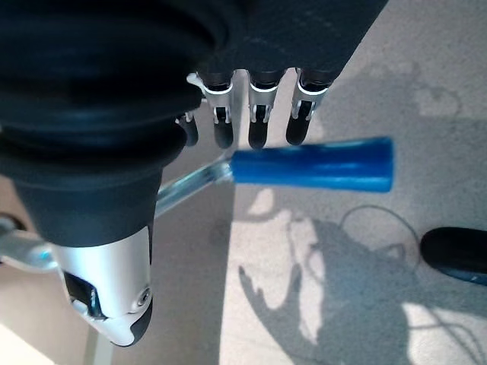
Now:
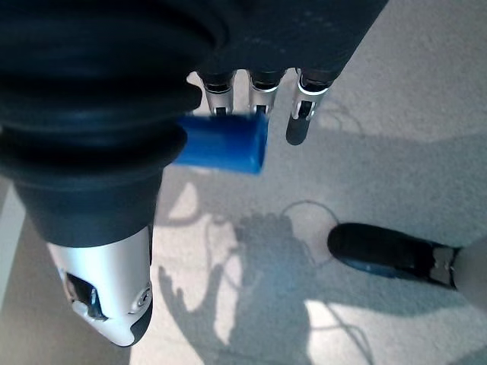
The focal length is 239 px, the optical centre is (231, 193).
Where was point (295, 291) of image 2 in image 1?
[385, 302]
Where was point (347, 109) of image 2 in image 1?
[433, 101]
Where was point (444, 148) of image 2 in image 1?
out of view
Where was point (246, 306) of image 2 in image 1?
[331, 314]
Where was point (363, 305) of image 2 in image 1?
[468, 318]
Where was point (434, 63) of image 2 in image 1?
out of view
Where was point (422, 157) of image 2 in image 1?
out of view
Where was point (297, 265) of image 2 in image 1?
[385, 274]
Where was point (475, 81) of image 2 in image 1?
out of view
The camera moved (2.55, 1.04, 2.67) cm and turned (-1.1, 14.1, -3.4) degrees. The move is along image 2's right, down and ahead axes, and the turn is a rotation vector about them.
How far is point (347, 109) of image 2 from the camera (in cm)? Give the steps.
Same point in image 1: (433, 101)
Lens distortion: small
With the camera's turn undone = (433, 101) rotated by (1.1, -14.1, 3.4) degrees = (353, 119)
Parallax in y = 119 - 109 = 10 px
Pixels from centre = 119 - 193 = -74 px
Depth = (focal length * move down - pixels from centre * move ahead) / parallax = (239 * 1.04 - (-74) * 2.67) / 10 = (248.56 - (-197.58)) / 10 = 446.14 / 10 = 44.6 cm
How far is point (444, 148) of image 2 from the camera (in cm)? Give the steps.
Same point in image 1: out of view, so can't triangulate
Depth ≈ 40.0 cm
